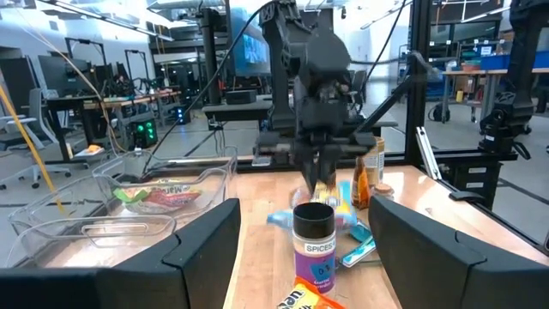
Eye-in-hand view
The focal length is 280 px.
- Tell me the distance between the spot at (245, 281) and the spot at (316, 287). I need it in inches. No need to be exact.
- The actual distance between the spot at (245, 281) and the spot at (316, 287) is close to 4 inches.
- What depth would a depth sensor at the camera report for the spot at (245, 281)? I need it in inches. No need to be exact.
- The camera sees the spot at (245, 281) at a depth of 14 inches.
- Is the camera closer to the spot at (186, 56) than to the spot at (244, 37)?
- no
- Which one is less deep in the scene, the spot at (210, 112) or the spot at (316, 287)?
- Of the spot at (210, 112) and the spot at (316, 287), the camera is closer to the spot at (316, 287).
- Looking at this photo, is the spot at (264, 171) or the spot at (67, 144) farther from where the picture was taken?
- Given the spot at (264, 171) and the spot at (67, 144), the farther one from the lens is the spot at (67, 144).
- what is distance between the spot at (210, 112) and the spot at (67, 144)
I need it in inches. No need to be exact.
- Measured in 3D, the distance from the spot at (210, 112) to the spot at (67, 144) is 136 inches.
- What's the as-the-crow-flies distance from the spot at (186, 56) to the spot at (264, 171)? I need it in inches. No need to be exact.
- distance from the spot at (186, 56) to the spot at (264, 171) is roughly 189 inches
